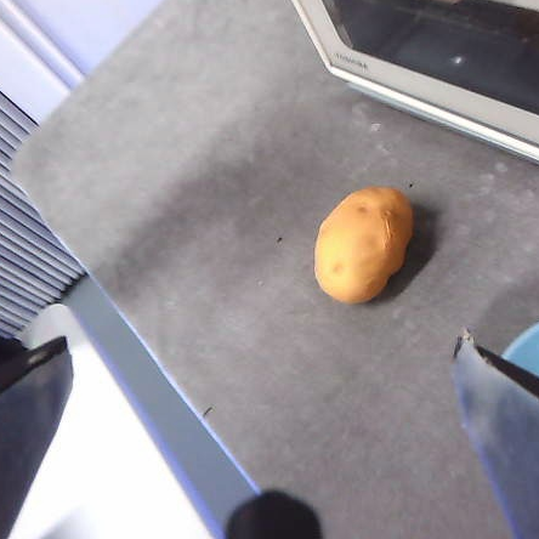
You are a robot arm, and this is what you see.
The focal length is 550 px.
**Question:** If the robot turns its camera a little to the left, does the potato @ (364, 236) move toward the middle of the view?
**Answer:** No.

**Question:** Sliding the camera sideways to centre the potato @ (364, 236), which way should it move, left or right?
**Answer:** Right.

